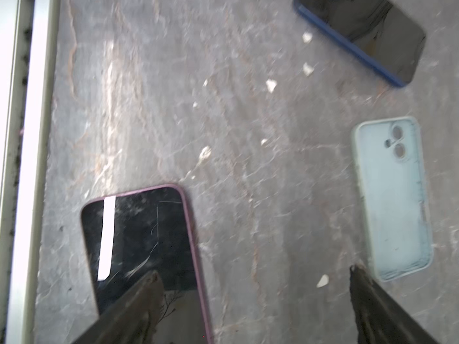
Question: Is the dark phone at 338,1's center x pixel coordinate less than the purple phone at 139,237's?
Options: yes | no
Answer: no

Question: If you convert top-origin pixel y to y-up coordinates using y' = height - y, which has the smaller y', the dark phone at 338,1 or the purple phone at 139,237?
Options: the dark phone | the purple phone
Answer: the purple phone

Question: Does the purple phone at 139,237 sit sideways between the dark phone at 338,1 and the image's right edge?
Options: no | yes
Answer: no

